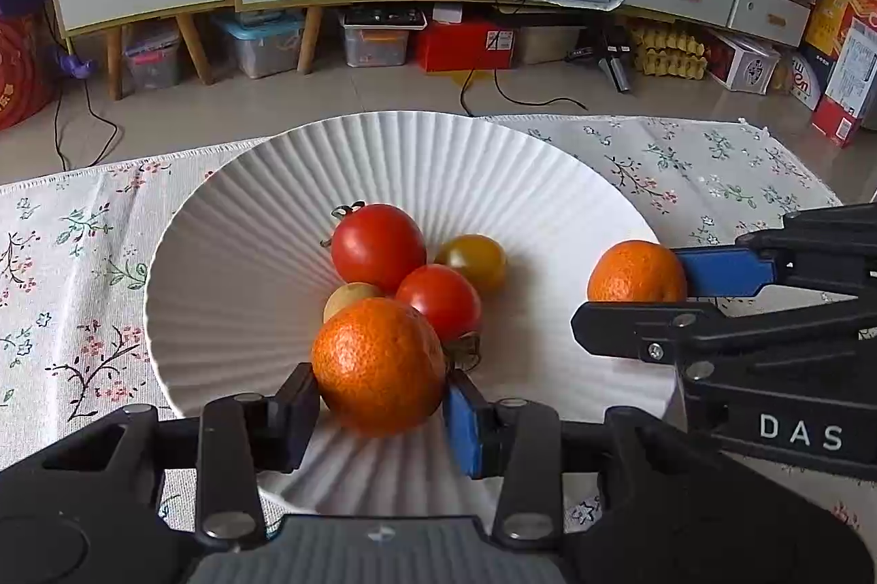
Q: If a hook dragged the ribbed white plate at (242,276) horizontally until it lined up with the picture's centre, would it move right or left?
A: right
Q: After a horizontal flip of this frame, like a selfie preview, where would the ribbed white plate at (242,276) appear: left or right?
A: right
